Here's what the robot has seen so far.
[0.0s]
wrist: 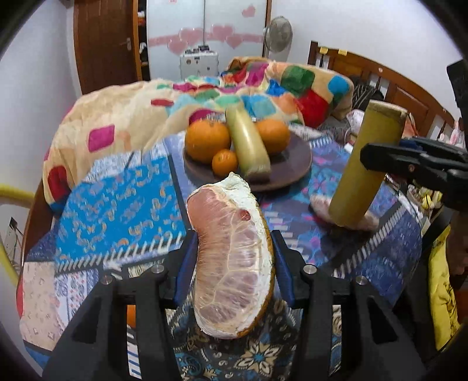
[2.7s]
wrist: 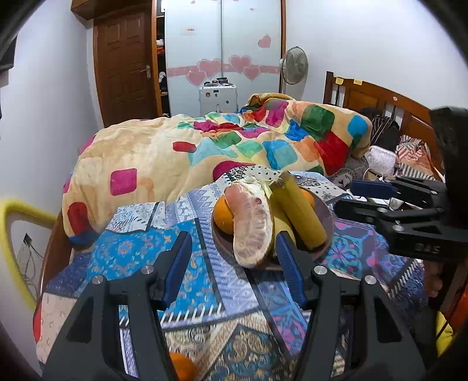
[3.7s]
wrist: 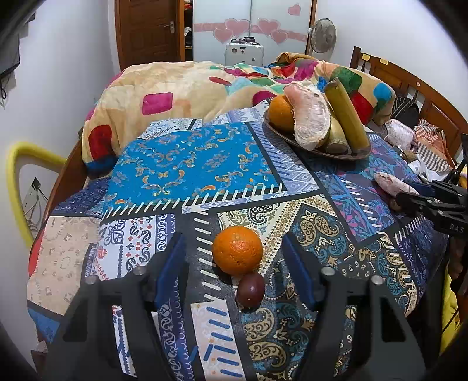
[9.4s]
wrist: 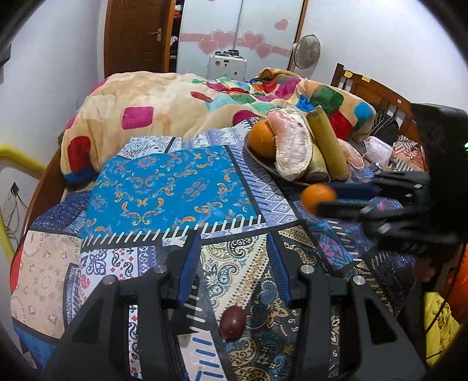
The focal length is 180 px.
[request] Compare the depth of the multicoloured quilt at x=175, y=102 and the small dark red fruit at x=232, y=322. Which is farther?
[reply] multicoloured quilt
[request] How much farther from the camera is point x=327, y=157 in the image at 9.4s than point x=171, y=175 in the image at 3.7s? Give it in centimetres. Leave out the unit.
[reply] 3.3
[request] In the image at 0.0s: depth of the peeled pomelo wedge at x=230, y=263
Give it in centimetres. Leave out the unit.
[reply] 10.0
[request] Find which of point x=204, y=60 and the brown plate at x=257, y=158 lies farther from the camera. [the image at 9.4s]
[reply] point x=204, y=60
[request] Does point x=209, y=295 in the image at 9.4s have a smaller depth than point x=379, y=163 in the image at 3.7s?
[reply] Yes.
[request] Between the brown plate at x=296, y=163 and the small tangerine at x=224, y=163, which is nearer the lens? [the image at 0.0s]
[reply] small tangerine
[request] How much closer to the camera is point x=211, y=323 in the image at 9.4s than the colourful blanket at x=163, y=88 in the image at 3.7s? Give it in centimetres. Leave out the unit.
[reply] 35.9
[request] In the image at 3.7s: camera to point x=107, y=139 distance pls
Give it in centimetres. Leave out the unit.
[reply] 43.2
